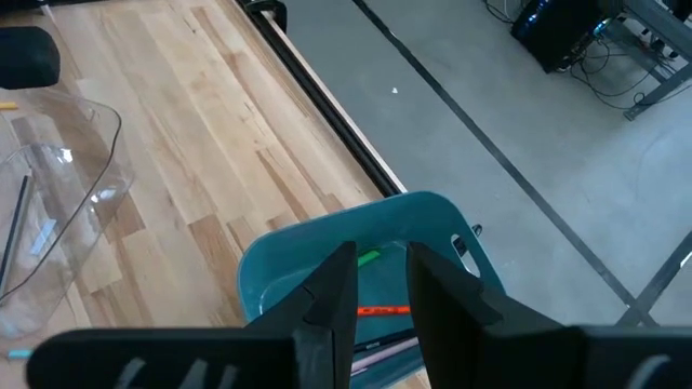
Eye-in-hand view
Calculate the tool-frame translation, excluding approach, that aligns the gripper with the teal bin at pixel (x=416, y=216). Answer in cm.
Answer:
7 centimeters right, 14 centimeters down
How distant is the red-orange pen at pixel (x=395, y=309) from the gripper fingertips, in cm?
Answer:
~40 centimeters
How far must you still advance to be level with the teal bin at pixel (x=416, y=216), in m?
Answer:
~0.34 meters
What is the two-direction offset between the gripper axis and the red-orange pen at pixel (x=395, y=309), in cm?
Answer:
5 centimeters right, 26 centimeters down
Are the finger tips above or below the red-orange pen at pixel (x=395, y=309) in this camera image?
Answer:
above
